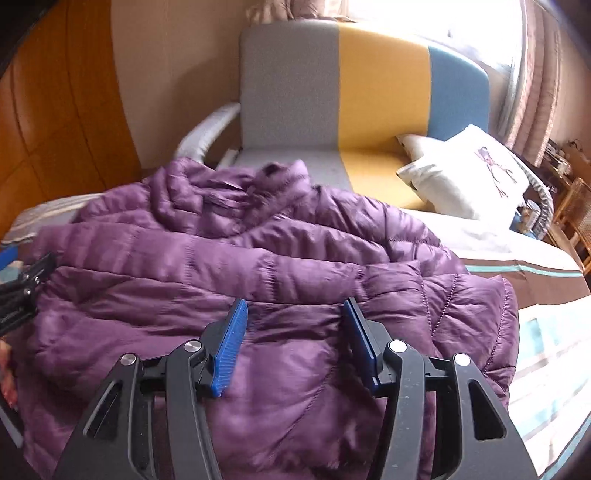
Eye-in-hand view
In this picture, how far from the camera is the spot at 478,325? Roughly is fine.
The depth is 10 cm.
What distance separates the spot at 347,85 from the camera? Roughly is fine.
Roughly 66 cm from the viewpoint.
I'm wondering how far the spot at 440,173 is from the spot at 321,218. Roughly is fine.
About 45 cm, straight-line.
Estimate how far from the lens the spot at 236,57 is. Roughly is fine.
I'd say 80 cm.
What distance is the spot at 372,297 from the camera at? Roughly is fine.
It's about 12 cm away.
I need to know: is the spot at 440,173 over 20 cm from the camera? (yes/no)
Yes
